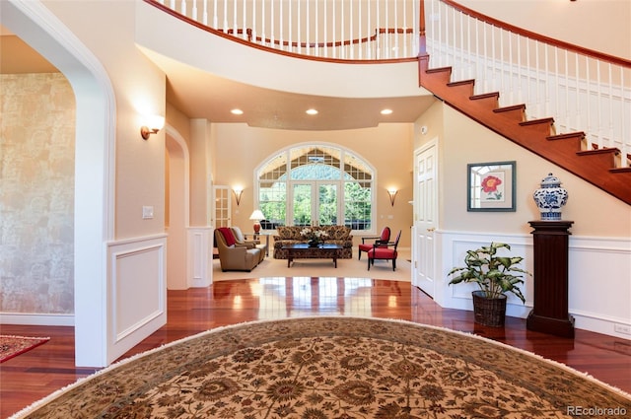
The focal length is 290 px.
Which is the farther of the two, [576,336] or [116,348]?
[576,336]

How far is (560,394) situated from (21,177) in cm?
495

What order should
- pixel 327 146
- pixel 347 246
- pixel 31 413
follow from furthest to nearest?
pixel 327 146, pixel 347 246, pixel 31 413

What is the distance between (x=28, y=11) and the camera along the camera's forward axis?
5.51 ft

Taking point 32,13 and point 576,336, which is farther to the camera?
point 576,336

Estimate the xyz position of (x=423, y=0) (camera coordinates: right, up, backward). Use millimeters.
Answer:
(1379, 2671, -3686)

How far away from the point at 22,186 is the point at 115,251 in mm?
1588

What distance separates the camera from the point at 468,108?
3.51 m

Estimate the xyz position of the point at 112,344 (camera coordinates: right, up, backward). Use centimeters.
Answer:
(-163, -109, -232)

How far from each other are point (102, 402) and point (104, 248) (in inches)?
41.2

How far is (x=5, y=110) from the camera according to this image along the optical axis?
2932mm

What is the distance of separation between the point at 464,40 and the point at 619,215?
2792mm

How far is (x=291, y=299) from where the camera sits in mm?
4016

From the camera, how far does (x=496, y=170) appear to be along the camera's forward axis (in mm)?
3395

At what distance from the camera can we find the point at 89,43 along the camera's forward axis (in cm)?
215

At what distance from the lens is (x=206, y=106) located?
13.7 feet

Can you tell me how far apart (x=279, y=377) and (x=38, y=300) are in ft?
9.07

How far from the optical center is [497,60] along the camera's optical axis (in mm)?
3545

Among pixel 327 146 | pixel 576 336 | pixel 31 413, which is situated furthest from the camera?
pixel 327 146

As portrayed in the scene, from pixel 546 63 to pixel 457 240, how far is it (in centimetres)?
217

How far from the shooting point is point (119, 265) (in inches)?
95.1

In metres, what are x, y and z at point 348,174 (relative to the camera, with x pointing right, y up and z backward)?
(1.16, 1.25, -10.12)

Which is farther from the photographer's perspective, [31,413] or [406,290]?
[406,290]
